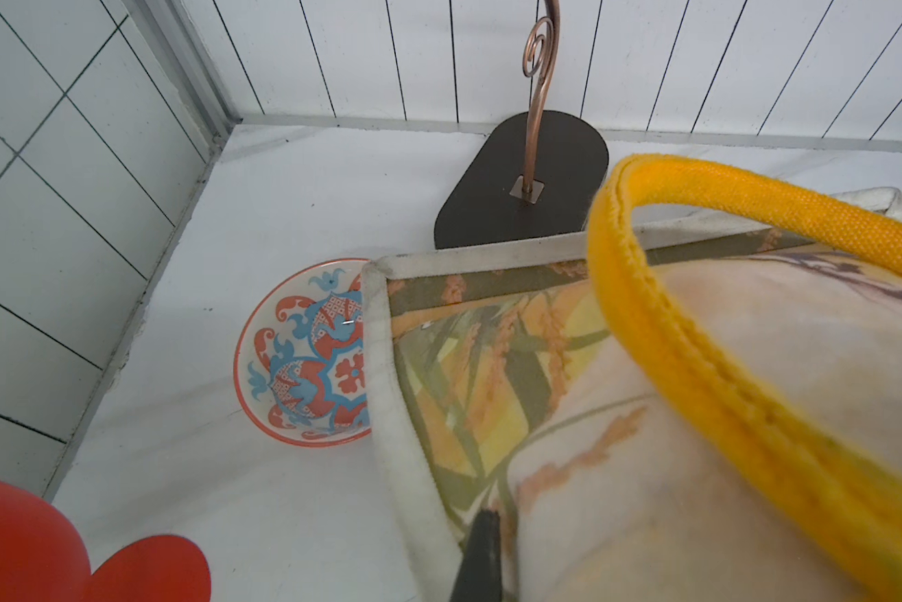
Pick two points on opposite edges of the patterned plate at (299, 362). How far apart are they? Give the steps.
Real size ≈ 10.7 cm
Edge pixels: (299, 272), (302, 445)
Apparent size = √((302 - 299)² + (445 - 272)²) = 173 px
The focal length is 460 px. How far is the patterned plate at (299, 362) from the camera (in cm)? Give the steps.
Depth = focal length · real size / apparent size = 460 · 10.7 / 173 = 28.5 cm
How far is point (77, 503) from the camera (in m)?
0.279
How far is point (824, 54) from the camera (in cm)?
44.1
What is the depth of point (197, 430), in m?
0.306
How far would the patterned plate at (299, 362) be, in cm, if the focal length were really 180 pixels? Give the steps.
Depth = focal length · real size / apparent size = 180 · 10.7 / 173 = 11.1 cm
